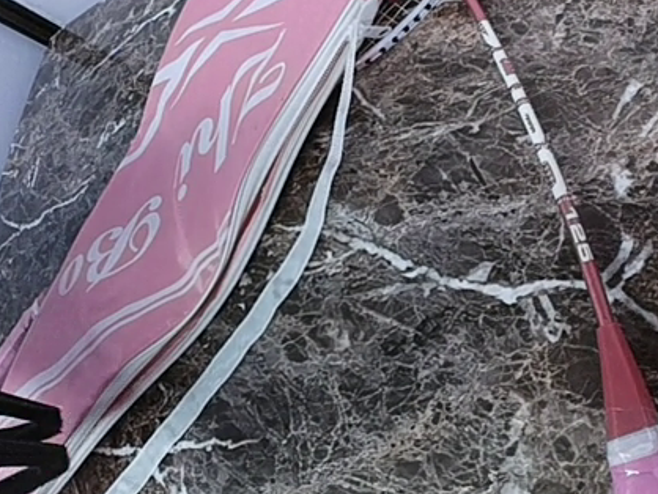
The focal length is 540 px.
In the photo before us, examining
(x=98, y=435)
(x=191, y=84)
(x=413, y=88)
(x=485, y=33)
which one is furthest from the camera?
(x=191, y=84)

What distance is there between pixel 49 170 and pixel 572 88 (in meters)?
0.515

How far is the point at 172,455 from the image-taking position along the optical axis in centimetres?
30.4

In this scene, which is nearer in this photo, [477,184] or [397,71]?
[477,184]

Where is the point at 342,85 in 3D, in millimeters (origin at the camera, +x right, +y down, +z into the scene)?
(9, -94, 307)

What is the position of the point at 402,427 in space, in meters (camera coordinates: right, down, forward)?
(0.033, 0.080, 0.230)

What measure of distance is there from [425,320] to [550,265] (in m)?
0.061

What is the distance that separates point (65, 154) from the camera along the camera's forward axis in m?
0.520

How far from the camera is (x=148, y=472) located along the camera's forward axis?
31.1 cm

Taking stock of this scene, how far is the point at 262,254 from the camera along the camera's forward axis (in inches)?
12.21

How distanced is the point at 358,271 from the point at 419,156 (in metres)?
0.066

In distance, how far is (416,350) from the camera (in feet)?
0.783

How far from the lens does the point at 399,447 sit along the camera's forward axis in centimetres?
22.8

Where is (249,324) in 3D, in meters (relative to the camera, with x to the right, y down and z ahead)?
(-0.045, 0.044, 0.299)

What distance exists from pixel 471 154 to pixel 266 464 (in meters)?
0.187

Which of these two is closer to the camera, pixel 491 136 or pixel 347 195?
pixel 491 136

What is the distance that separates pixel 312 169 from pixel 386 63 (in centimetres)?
7.6

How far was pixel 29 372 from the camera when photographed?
13.98 inches

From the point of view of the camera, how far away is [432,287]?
0.244m

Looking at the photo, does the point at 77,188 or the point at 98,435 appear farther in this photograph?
the point at 77,188

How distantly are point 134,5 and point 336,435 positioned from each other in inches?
20.27

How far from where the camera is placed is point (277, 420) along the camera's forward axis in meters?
0.269

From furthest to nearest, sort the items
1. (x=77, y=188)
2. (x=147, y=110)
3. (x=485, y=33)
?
(x=77, y=188)
(x=147, y=110)
(x=485, y=33)
